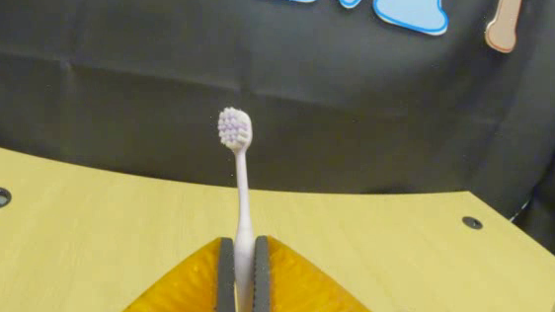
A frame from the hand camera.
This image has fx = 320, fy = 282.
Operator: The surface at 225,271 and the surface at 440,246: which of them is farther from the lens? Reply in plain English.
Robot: The surface at 440,246 is more distant.
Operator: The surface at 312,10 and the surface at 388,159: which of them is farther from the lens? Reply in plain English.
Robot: The surface at 388,159 is more distant.
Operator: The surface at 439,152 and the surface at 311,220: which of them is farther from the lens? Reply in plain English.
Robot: The surface at 439,152 is more distant.
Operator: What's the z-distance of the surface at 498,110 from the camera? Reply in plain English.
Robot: It's roughly 680 mm from the lens.
